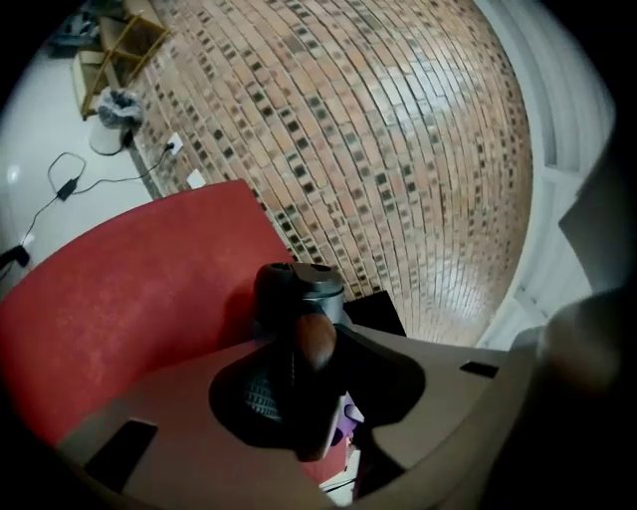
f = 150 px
<question>What is the depth value of the spot at (385, 252)?
(a) 39.5 centimetres
(b) 75.1 centimetres</question>
<answer>b</answer>
<question>Range to the spot at (410, 207)?
(a) 62.3 centimetres
(b) 128.6 centimetres</question>
<answer>a</answer>
<question>What is the depth value of the spot at (370, 243)?
(a) 45.3 centimetres
(b) 73.0 centimetres
(c) 117.8 centimetres
(d) 28.1 centimetres</question>
<answer>b</answer>
<question>distance camera the spot at (268, 258)
(a) 18.1 centimetres
(b) 36.4 centimetres
(c) 73.3 centimetres</question>
<answer>b</answer>
